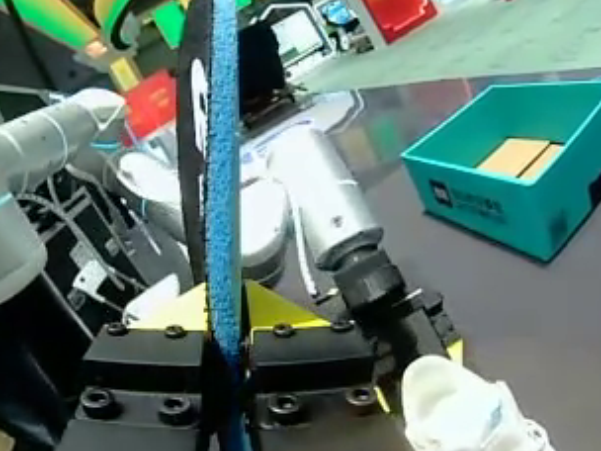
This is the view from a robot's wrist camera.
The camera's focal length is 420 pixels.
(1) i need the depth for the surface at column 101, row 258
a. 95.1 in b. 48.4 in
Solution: a. 95.1 in
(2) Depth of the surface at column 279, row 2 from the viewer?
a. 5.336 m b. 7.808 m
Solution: b. 7.808 m
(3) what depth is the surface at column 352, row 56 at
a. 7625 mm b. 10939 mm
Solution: a. 7625 mm
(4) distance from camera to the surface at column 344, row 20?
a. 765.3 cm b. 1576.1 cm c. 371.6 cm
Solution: a. 765.3 cm
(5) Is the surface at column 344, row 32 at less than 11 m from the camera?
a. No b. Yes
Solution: b. Yes
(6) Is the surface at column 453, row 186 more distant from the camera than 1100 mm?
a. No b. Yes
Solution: a. No
